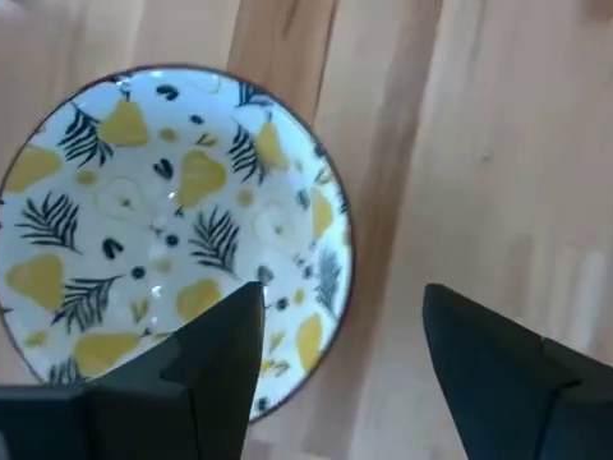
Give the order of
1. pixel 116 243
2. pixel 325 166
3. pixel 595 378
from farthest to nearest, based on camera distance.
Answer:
pixel 116 243 → pixel 325 166 → pixel 595 378

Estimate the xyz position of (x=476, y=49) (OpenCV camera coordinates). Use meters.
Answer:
(0.072, -0.076, 0.173)

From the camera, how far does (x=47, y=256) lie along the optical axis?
0.481 ft

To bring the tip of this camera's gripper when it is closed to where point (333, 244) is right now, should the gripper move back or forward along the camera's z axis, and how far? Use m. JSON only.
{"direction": "forward", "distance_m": 0.028}

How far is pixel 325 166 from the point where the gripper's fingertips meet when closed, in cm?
4.4

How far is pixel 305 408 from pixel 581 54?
189mm

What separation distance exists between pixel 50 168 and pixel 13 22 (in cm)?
11.0

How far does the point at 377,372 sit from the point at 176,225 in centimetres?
10.6

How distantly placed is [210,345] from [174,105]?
0.331 feet

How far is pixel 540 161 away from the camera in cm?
16.9

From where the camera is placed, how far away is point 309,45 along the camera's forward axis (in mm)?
182

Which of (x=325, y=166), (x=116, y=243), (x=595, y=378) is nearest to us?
(x=595, y=378)

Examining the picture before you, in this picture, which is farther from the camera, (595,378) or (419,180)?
(419,180)

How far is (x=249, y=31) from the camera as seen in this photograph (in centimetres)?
18.5

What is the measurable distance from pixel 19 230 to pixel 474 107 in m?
0.178

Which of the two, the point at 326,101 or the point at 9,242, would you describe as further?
the point at 326,101

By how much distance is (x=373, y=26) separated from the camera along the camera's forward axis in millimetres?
179

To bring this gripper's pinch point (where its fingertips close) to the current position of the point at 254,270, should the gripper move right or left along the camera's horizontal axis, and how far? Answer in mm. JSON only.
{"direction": "left", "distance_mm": 33}

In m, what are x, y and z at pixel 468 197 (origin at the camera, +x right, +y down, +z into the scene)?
(0.068, -0.014, 0.172)

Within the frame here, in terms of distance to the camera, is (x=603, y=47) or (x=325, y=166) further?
(x=603, y=47)

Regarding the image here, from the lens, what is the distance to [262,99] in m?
0.129

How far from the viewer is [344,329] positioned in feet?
0.580

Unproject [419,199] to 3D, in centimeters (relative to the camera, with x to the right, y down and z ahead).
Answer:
(4.8, -1.3, 17.5)

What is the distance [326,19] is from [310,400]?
166mm

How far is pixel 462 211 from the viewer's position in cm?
17.2

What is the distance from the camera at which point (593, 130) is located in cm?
16.7

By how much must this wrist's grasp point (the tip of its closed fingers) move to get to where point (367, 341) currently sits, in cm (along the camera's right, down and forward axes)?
(1.4, 2.7, 6.6)
